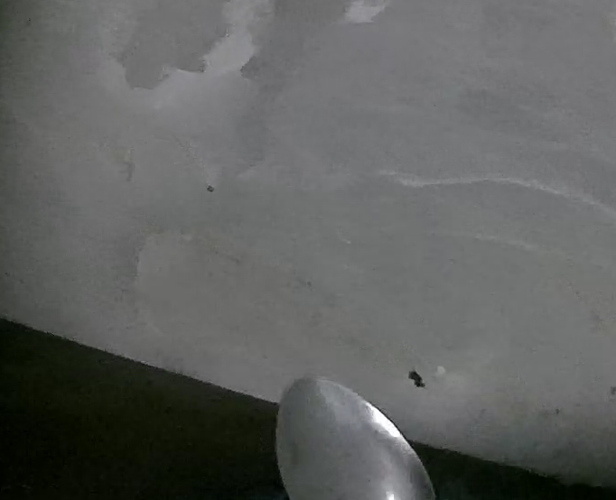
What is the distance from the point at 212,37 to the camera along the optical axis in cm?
15.3

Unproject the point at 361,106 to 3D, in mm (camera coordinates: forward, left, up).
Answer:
(147, -11, 32)

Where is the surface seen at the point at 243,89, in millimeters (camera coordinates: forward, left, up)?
(159, 16, 39)

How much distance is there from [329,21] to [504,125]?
4.3cm

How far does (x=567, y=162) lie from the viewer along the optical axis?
13.0 centimetres

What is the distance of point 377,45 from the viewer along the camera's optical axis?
0.135m

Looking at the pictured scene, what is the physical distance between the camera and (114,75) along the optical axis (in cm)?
17.4

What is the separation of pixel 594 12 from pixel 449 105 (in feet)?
0.122

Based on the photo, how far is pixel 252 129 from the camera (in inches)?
6.49

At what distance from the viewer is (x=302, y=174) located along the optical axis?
16.6cm

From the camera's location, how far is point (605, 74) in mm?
116

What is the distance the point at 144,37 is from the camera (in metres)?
0.162

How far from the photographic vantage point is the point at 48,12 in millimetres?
169

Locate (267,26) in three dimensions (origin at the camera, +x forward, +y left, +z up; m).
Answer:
(0.144, 0.010, 0.050)
